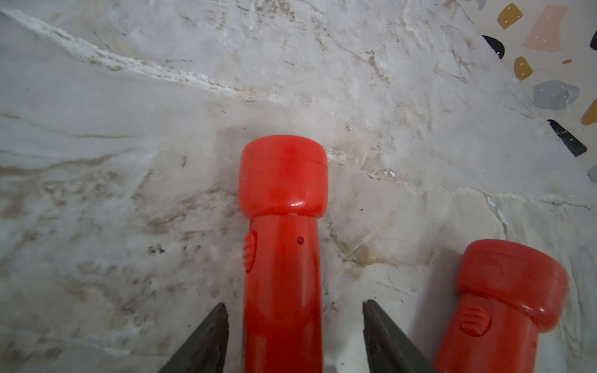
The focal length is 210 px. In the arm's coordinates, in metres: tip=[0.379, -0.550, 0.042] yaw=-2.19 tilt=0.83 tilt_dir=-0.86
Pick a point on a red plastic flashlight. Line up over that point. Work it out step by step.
Red plastic flashlight: at (282, 258)
Going straight down, the gripper lands at: (295, 312)
Gap right in the image ≈ -0.009 m
Gap up in the image ≈ 0.022 m
Image right, in the arm's axes = (cos(yaw), sin(yaw)) = (cos(-2.19), sin(-2.19)) = (-0.580, -0.814)
Image up, in the arm's axes = (-sin(yaw), cos(yaw)) = (0.814, -0.580)
Move = gap right · image right + gap up · image up = -0.009 · (-0.580, -0.814) + 0.022 · (0.814, -0.580) = (0.023, -0.005) m
New position = tip + move = (0.379, -0.550) + (0.023, -0.005) = (0.402, -0.555) m
Length of the move = √(0.023² + (-0.005)²) = 0.024 m
Lined up before the move (within 0.02 m)? 0.024 ≥ 0.02, so no
